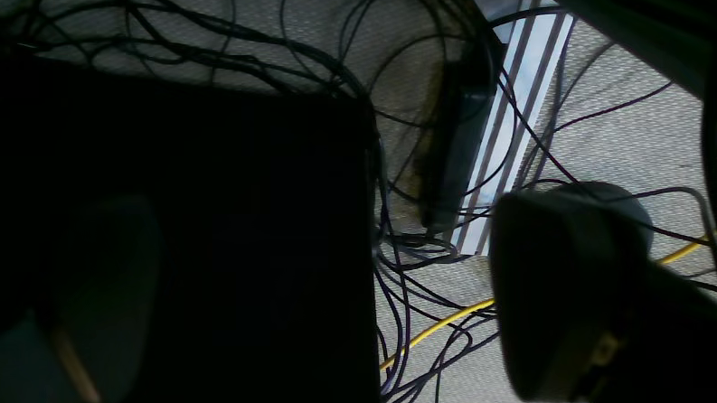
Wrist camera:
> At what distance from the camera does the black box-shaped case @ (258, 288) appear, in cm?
In this image, the depth of the black box-shaped case @ (258, 288) is roughly 34.6 cm.
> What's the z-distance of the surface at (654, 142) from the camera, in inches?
From the viewpoint of this photo, the surface at (654, 142) is 27.7 in away.
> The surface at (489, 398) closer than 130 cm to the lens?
yep
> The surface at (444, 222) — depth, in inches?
The depth of the surface at (444, 222) is 27.2 in.
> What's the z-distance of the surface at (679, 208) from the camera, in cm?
Along the camera's viewing axis, the surface at (679, 208) is 75.0 cm out.
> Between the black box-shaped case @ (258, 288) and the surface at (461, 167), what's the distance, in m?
As the crow flies, the black box-shaped case @ (258, 288) to the surface at (461, 167) is 0.379 m.
